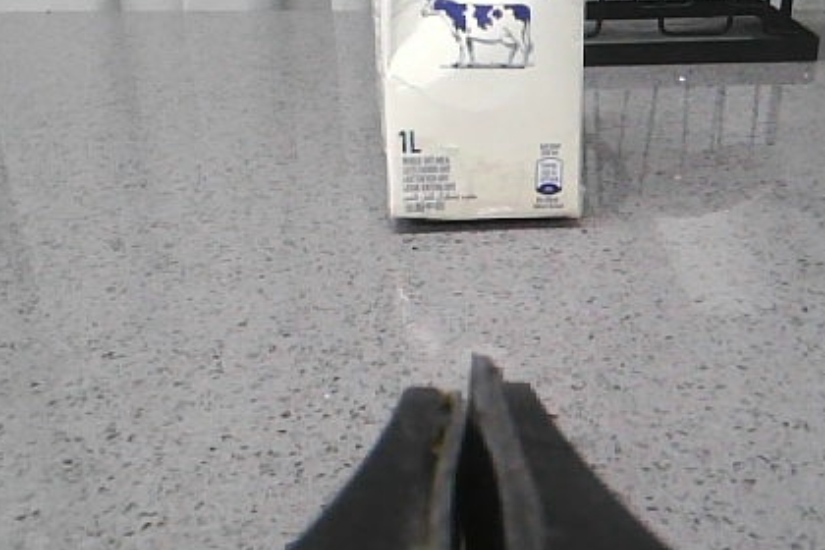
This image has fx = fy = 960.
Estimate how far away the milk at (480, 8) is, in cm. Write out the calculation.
Physical size ≈ 7.3 cm
Endpoints: (374, 8), (582, 8)
Size in the image = 582 - 374 = 208 px
Depth = focal length * physical size / size in the image = 960 * 7.3 / 208 = 33.7 cm
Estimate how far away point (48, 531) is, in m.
0.225
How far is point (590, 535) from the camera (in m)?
0.081
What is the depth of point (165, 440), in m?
0.255
